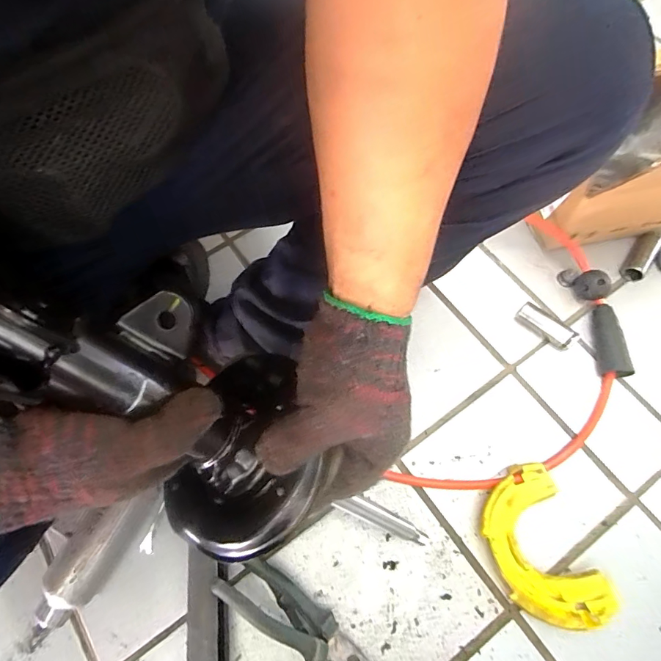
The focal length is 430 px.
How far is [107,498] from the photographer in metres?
0.247

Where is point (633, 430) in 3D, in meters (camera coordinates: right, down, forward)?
(0.426, 0.142, 0.630)

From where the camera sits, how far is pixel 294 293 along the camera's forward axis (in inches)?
17.14

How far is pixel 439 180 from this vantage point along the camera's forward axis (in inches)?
9.68

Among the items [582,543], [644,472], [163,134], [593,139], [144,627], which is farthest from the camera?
[644,472]

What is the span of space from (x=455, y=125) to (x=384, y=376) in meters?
0.146

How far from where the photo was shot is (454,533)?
1.775 ft

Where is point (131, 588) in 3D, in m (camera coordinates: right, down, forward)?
(-0.241, 0.312, 0.495)

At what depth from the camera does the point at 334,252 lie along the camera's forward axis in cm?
27.2

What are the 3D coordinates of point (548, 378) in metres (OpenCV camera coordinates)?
(0.307, 0.069, 0.626)

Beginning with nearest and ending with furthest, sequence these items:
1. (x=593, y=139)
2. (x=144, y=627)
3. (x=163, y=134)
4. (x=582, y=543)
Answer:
1. (x=163, y=134)
2. (x=593, y=139)
3. (x=144, y=627)
4. (x=582, y=543)

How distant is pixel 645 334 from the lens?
727 millimetres

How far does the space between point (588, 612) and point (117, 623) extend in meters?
0.544

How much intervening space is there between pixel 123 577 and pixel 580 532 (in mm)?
569

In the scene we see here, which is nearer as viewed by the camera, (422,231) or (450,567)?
(422,231)

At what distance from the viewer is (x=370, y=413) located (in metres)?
0.269

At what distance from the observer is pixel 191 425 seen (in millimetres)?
254

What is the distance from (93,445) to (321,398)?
132mm

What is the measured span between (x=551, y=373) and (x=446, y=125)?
1.647 ft

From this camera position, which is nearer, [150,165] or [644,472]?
[150,165]

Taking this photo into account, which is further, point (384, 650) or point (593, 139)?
point (384, 650)

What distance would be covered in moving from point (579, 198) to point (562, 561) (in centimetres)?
46.1

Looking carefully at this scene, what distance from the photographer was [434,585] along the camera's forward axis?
517 mm
